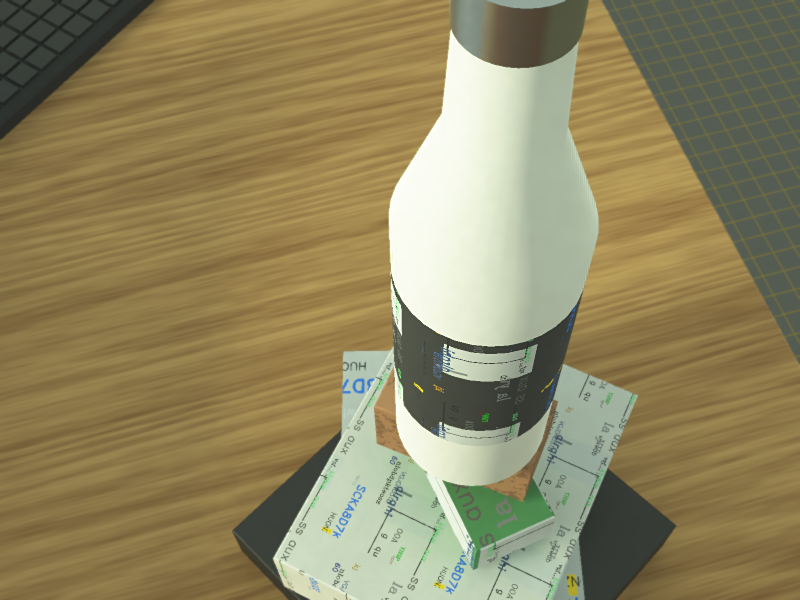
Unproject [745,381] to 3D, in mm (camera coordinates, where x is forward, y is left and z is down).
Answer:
(614, -208, 49)

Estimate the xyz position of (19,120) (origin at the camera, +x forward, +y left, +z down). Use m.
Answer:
(0.720, 0.268, -0.127)

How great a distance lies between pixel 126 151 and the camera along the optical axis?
710mm

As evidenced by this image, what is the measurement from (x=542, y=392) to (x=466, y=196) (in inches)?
4.18

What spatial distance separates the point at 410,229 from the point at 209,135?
1.537 ft

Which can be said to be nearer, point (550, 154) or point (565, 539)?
point (550, 154)

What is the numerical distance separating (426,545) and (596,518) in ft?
0.405

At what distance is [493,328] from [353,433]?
0.672ft

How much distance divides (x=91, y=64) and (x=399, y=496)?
1.480 ft

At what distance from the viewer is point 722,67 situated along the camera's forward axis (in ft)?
5.205

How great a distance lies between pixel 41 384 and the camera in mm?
619

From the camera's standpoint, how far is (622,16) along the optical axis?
1.645m

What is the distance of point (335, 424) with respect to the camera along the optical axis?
0.603m

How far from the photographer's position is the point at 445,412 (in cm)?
34.3

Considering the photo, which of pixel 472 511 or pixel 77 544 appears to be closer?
pixel 472 511

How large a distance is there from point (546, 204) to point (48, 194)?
515 mm

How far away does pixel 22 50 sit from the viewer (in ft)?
2.417

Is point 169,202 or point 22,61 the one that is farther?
point 22,61

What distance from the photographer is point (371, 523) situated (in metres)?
0.457

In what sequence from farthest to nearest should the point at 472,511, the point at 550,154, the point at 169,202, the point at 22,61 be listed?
the point at 22,61 → the point at 169,202 → the point at 472,511 → the point at 550,154

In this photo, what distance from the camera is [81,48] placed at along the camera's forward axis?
741 millimetres

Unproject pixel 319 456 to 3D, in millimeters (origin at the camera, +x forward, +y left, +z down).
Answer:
(554, 44, 85)

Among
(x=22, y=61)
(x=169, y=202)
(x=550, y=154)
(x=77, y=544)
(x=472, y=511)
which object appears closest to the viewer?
(x=550, y=154)
